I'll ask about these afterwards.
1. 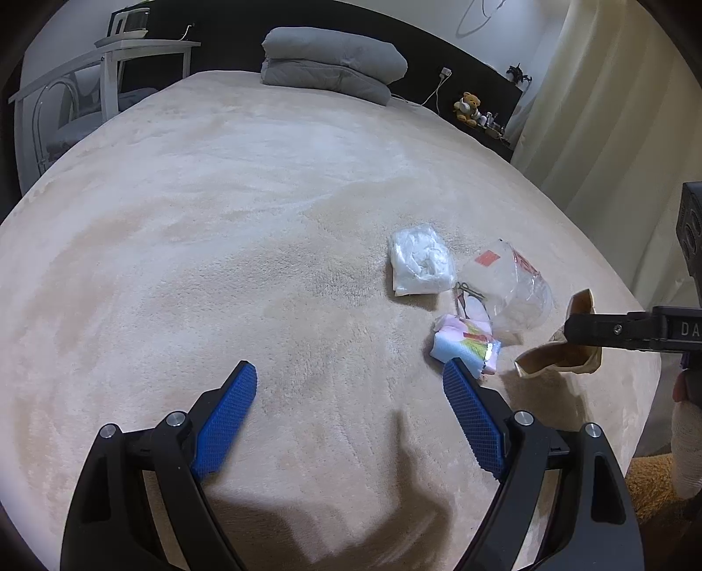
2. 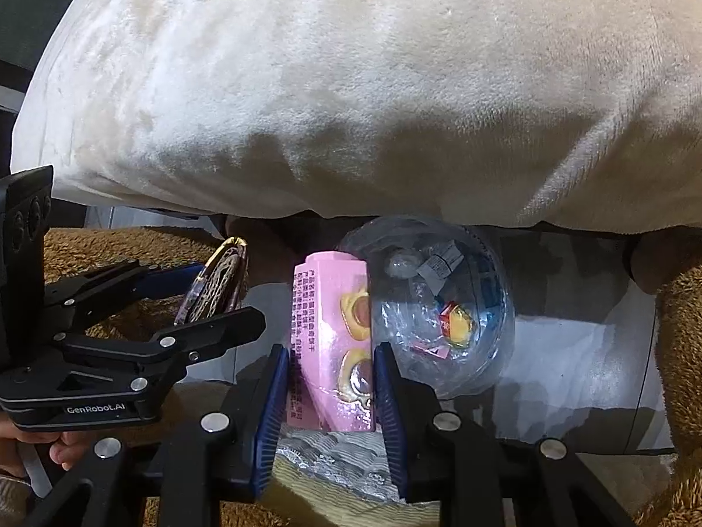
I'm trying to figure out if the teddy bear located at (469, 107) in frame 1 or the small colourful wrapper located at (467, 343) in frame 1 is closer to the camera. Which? the small colourful wrapper
